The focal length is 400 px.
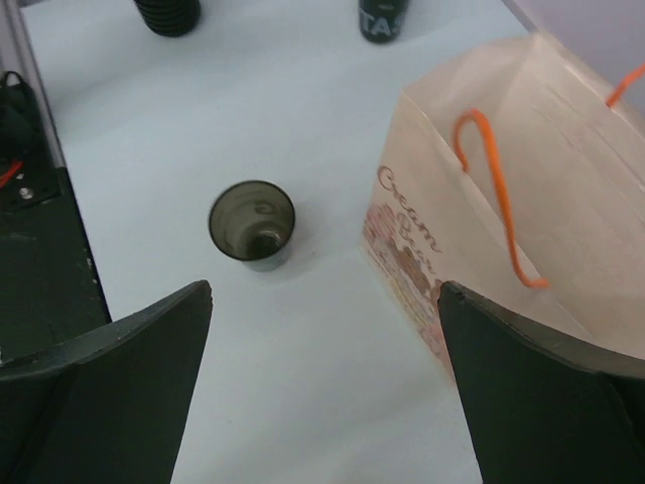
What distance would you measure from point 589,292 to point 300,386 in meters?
0.30

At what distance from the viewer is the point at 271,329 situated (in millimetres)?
454

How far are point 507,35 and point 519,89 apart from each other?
0.39 m

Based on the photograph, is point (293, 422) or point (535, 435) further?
point (293, 422)

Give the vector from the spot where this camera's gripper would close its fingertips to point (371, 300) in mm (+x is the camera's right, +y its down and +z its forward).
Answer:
(53, 50, 315)

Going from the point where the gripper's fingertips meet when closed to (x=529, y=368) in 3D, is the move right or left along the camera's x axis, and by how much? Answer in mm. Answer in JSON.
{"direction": "right", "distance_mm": 45}

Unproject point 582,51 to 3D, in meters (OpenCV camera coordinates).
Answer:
(0.365, -0.275, 0.557)

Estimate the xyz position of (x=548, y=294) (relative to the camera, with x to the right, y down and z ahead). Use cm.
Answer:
(11.4, 2.6, 20.0)

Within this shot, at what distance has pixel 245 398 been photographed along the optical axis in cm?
42.8

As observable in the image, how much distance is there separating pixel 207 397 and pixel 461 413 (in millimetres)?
276

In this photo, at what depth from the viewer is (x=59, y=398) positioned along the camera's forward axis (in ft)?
0.22

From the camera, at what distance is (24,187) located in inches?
19.96

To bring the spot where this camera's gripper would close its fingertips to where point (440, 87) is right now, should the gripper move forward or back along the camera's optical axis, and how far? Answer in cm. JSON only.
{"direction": "forward", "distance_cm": 10.3}

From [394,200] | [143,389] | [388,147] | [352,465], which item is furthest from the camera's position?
[352,465]

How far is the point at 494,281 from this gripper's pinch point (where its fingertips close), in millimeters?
135

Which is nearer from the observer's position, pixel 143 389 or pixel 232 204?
pixel 143 389

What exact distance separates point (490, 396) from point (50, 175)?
0.59m

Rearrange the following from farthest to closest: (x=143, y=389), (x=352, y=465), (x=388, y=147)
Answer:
(x=352, y=465) → (x=388, y=147) → (x=143, y=389)

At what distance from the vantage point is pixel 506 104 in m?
0.31

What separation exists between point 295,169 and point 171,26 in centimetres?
29.0

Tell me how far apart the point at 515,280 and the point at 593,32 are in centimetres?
51.1

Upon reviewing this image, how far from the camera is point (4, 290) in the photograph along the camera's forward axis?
0.46 m

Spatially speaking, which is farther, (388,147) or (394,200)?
(394,200)

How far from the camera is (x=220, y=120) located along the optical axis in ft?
1.80

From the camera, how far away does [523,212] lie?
36.4 centimetres

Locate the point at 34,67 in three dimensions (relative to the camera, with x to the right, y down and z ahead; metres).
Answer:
(-0.435, -0.264, 0.581)

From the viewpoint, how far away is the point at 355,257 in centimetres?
48.2
